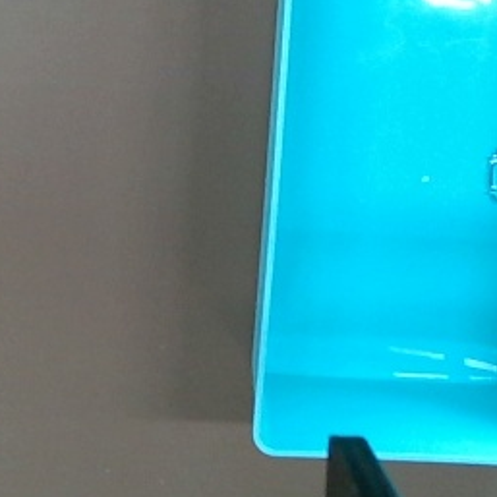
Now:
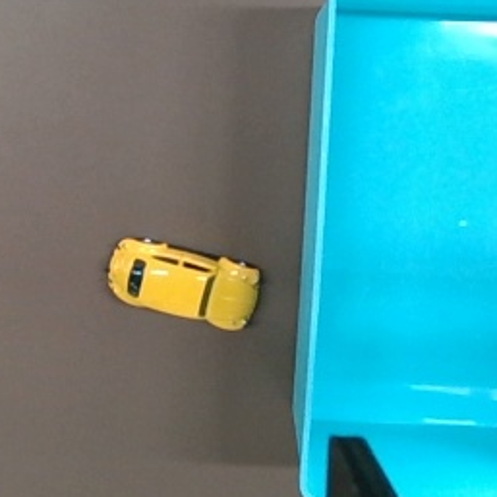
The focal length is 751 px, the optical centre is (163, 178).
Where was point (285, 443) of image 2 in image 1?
[242, 398]
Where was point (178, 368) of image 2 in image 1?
[140, 328]
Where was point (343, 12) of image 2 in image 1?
out of view
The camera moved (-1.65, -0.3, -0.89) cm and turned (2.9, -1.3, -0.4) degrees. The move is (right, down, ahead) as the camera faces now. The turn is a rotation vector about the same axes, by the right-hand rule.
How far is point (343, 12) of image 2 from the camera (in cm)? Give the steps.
Same point in image 1: out of view, so can't triangulate
Estimated depth ≈ 51.7 cm
